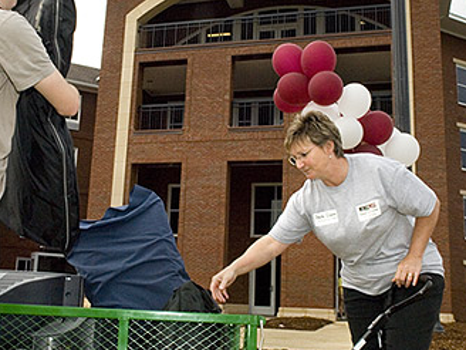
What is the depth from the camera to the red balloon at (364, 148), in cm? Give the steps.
Edges: (346, 150), (383, 153)
True span across the view ≈ 36.4 cm
Apparent span = sqrt((383 - 346)^2 + (153 - 150)^2) = 37 px
Focal length ≈ 600 px
Depth = focal length * true span / apparent span = 600 * 36.4 / 37 = 590.3 cm
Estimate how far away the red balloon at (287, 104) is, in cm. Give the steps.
Edges: (273, 95), (302, 109)
True span across the view ≈ 37.2 cm
Apparent span = sqrt((302 - 273)^2 + (109 - 95)^2) = 32 px
Depth = focal length * true span / apparent span = 600 * 37.2 / 32 = 697.5 cm
